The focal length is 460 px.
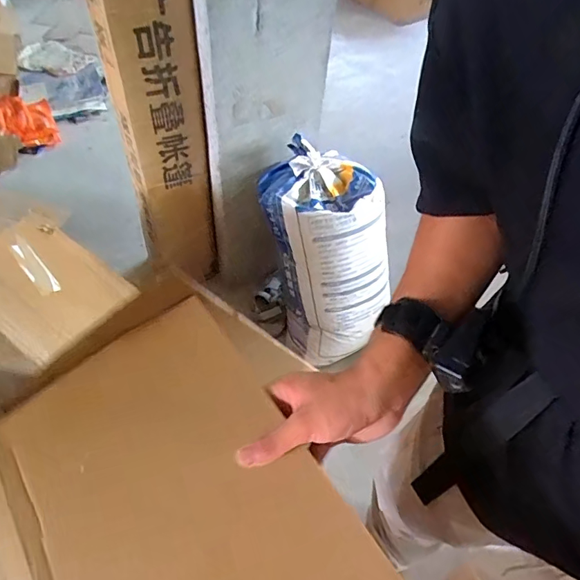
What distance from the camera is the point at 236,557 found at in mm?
395

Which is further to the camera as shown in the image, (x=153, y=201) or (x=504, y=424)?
(x=153, y=201)

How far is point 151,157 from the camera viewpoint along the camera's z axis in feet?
4.15

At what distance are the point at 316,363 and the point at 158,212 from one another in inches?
27.47

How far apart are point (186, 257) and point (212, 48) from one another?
74.9 cm

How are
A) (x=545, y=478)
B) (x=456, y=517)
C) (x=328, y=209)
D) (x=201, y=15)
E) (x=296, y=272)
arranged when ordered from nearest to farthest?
(x=545, y=478), (x=456, y=517), (x=201, y=15), (x=328, y=209), (x=296, y=272)

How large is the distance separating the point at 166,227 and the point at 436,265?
48.72 inches

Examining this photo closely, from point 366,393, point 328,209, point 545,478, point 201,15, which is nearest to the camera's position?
point 366,393

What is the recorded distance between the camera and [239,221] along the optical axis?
152.8cm

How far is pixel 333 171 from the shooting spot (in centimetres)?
127.2

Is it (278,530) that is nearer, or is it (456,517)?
(278,530)

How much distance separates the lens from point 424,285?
42.5 cm

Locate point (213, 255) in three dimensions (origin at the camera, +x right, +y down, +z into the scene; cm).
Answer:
(-27.4, -12.5, 165.0)

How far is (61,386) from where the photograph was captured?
0.46m

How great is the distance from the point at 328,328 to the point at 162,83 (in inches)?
31.53

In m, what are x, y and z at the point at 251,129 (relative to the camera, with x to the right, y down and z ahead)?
(-0.101, -0.426, 1.216)

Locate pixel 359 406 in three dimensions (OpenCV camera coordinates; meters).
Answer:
(0.056, 0.095, 0.373)

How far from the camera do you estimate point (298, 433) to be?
1.248 feet

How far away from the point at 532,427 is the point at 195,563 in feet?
1.04

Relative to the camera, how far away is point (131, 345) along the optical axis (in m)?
0.49

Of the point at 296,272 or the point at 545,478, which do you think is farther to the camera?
the point at 296,272

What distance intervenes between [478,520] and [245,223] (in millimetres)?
1187

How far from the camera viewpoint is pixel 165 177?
4.308ft
